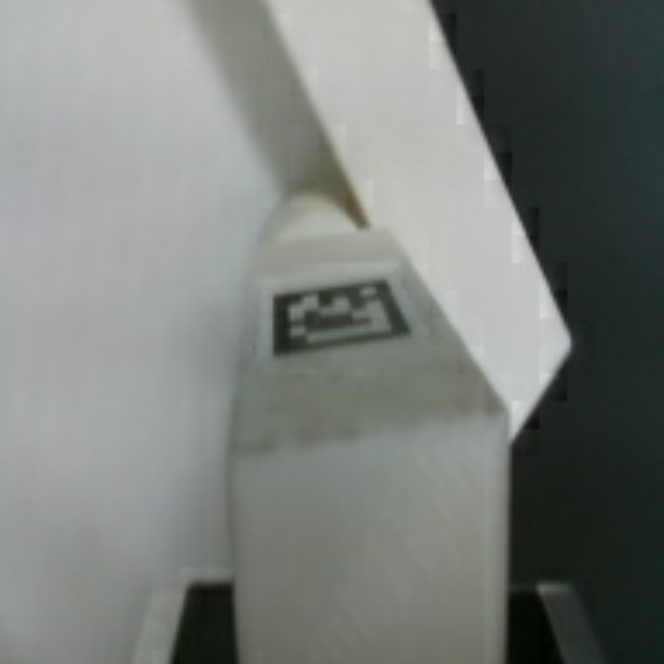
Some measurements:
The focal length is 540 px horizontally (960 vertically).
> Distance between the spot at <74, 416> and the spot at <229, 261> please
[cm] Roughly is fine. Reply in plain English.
Measured point to point, the spot at <74, 416> and the spot at <229, 261> are 5 cm apart.
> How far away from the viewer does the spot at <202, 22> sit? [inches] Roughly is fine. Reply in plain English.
The z-distance from the camera to the spot at <202, 22> is 6 in.
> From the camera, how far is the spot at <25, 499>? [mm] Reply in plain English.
The camera is separated from the spot at <25, 499> by 154 mm.
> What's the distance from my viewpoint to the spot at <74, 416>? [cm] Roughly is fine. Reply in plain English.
The distance between the lens and the spot at <74, 416> is 15 cm.
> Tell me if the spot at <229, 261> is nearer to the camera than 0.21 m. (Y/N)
Y
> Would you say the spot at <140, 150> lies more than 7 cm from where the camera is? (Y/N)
Y
